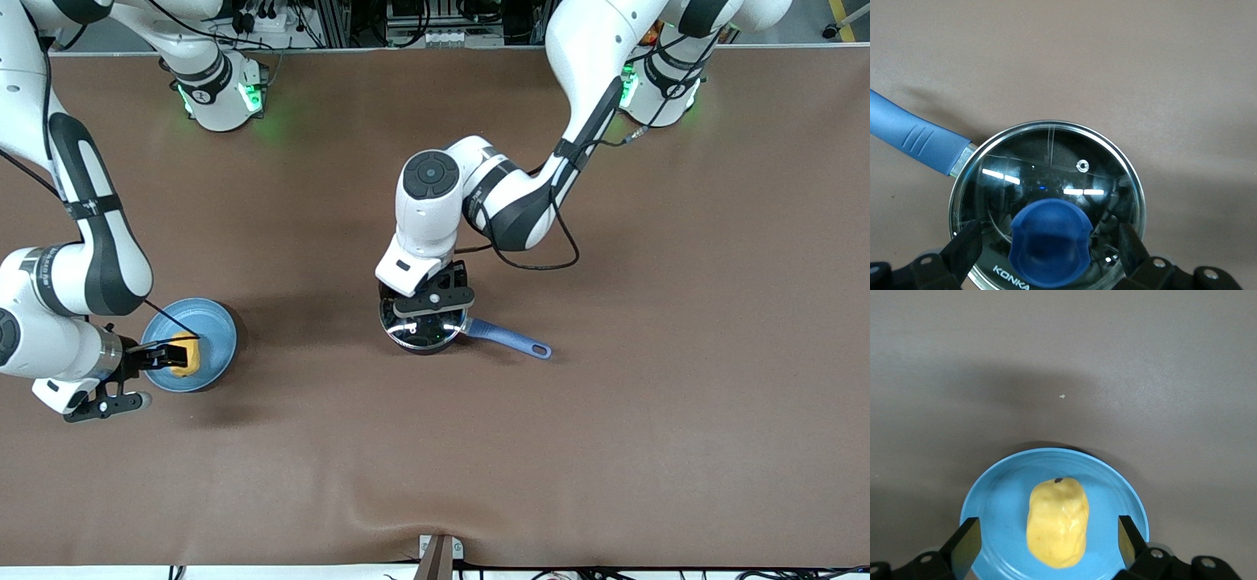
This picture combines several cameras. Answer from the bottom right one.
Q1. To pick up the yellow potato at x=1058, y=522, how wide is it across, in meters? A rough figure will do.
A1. ~0.06 m

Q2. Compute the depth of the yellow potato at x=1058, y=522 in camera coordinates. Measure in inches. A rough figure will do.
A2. ~8 in

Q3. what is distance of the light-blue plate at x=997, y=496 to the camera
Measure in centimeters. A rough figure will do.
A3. ~26 cm

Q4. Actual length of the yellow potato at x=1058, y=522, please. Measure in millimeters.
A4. ~84 mm

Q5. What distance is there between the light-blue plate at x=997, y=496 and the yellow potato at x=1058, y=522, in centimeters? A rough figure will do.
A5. ~8 cm

